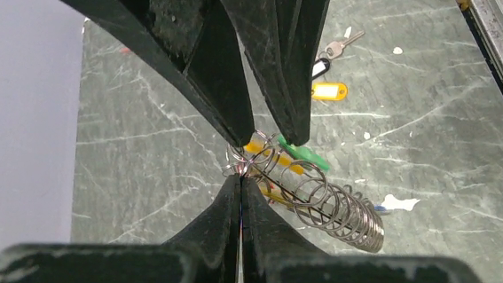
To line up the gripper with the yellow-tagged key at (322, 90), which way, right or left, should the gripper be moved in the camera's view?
right

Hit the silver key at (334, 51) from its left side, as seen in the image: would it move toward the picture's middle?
no

